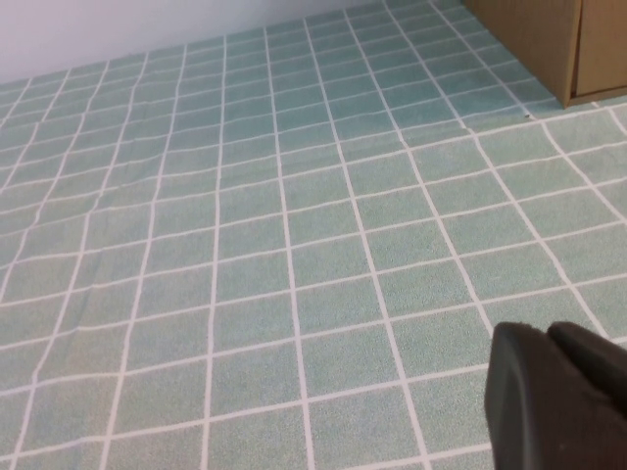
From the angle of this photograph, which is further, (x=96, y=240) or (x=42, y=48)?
(x=42, y=48)

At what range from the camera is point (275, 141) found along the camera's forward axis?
0.485 m

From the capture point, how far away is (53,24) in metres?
0.693

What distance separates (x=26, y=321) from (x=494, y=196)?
300mm

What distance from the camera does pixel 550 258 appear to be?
1.079 ft

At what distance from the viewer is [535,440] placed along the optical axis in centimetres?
7.6

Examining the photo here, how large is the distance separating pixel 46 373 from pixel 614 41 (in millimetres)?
423

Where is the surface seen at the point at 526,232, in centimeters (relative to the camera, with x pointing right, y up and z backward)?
(12.7, 0.6, -34.8)

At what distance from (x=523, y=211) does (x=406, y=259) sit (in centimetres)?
8.0

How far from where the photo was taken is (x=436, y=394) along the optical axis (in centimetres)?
27.4

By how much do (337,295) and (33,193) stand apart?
0.293m

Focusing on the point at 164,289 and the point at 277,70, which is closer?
the point at 164,289

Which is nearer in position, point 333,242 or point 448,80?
point 333,242

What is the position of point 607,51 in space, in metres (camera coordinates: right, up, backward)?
(0.210, 0.134, -0.420)

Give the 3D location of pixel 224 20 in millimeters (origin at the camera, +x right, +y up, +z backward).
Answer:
(-98, 264, -707)

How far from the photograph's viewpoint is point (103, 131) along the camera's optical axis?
1.827 ft

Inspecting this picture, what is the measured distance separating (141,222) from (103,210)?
4.3 cm

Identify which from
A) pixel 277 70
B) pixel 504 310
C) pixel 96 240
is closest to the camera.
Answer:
pixel 504 310

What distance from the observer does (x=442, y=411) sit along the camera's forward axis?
26.6 centimetres

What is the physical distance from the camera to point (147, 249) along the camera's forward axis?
40.1 cm

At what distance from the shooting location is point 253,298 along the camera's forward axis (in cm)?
34.5

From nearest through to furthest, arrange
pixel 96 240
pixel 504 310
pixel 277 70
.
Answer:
pixel 504 310 < pixel 96 240 < pixel 277 70

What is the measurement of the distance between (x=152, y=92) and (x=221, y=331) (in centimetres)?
36.5
